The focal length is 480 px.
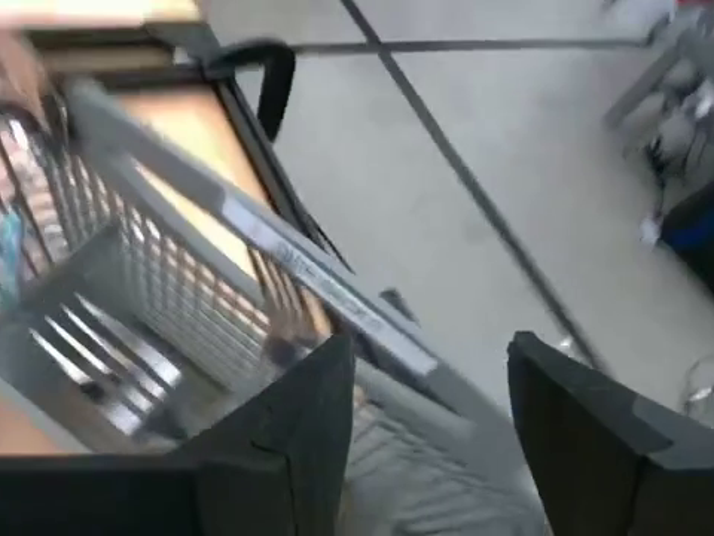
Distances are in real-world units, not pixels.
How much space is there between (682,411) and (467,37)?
6.197ft

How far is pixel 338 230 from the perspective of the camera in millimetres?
1513

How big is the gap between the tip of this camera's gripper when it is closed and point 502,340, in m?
1.452

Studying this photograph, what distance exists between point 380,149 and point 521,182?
1.981 ft

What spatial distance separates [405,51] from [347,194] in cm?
93.3

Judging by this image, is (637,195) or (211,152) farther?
(637,195)

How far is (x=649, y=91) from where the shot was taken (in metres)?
2.215

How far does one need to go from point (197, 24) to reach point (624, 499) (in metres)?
0.547

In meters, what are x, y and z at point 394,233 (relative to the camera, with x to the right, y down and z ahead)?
(0.125, -0.114, 1.574)

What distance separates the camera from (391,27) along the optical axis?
219.4 cm

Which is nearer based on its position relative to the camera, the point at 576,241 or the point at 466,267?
the point at 466,267

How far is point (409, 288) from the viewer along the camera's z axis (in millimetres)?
1478

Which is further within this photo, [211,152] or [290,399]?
[211,152]

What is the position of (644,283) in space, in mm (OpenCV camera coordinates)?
(1127, 61, 1825)

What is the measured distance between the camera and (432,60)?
2.163 m

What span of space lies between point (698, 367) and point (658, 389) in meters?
0.257

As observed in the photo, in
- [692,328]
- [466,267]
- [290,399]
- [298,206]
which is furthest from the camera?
[692,328]

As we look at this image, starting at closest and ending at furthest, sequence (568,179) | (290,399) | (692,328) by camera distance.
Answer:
(290,399) → (692,328) → (568,179)

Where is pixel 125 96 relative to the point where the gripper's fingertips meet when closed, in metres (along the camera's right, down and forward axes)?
(-0.225, -0.175, 0.338)

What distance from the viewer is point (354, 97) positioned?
1.861 m

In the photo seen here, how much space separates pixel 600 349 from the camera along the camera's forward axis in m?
1.582

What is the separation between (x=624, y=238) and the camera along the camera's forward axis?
192.9cm

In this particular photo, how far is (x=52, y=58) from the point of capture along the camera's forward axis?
42.6cm

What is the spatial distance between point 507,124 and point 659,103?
3.902ft

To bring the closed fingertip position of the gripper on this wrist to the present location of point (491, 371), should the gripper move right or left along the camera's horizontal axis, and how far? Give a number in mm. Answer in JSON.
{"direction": "right", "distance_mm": 384}

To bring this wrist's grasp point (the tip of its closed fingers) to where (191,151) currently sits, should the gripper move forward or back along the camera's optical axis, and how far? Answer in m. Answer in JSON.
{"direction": "forward", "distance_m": 0.330}

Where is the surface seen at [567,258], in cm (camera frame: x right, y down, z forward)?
(78.8, -3.6, 176.5)
